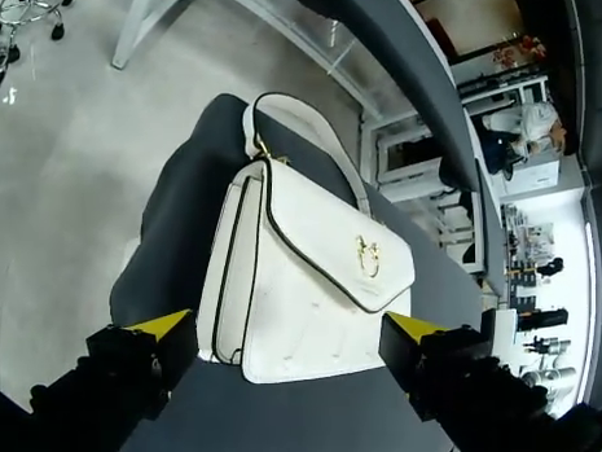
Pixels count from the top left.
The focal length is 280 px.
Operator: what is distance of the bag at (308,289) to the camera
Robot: 15.9 cm
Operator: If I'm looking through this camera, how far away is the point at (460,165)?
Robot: 102.1 cm
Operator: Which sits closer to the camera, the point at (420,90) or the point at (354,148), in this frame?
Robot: the point at (420,90)
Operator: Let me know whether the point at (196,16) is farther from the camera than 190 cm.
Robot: nope
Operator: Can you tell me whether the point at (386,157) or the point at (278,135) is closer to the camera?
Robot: the point at (278,135)
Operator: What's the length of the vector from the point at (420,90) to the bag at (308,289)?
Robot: 81.4 cm
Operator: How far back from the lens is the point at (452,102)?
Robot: 109.9 cm
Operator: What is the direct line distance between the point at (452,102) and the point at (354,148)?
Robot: 82.1 cm
